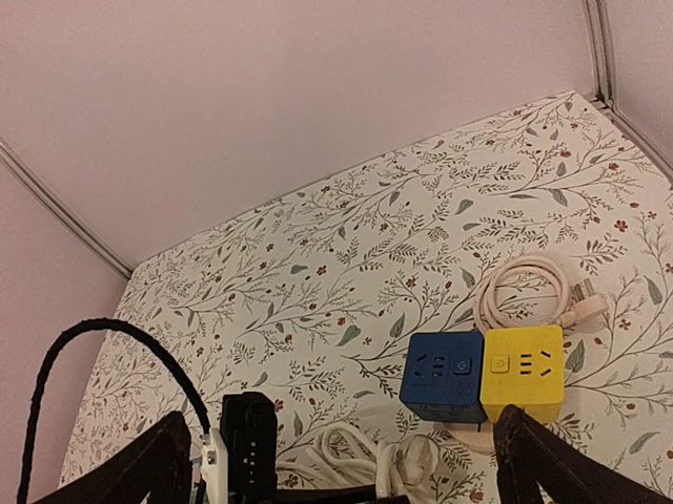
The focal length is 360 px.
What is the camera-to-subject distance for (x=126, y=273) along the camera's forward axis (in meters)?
0.884

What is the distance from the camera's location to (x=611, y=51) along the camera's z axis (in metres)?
0.408

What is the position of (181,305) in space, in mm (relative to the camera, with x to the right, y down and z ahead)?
(-301, 106, 640)

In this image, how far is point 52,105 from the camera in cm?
53.6

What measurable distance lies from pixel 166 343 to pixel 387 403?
17.10 inches

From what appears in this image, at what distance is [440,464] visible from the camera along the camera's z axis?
0.889 feet

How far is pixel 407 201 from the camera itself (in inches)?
20.43

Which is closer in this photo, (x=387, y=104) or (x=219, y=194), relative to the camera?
(x=387, y=104)

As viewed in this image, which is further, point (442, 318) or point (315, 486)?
point (442, 318)

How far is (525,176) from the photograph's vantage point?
0.436m

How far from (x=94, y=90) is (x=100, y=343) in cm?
59.8

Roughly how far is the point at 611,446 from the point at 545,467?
0.251m

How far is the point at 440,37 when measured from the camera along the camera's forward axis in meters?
0.469

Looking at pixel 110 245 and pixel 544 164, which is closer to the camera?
pixel 544 164

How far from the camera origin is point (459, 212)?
0.455 metres

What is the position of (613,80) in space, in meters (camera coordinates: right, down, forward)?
(0.475, -0.293, 0.444)

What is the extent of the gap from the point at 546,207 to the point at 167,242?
804 mm

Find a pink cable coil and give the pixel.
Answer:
(522, 294)
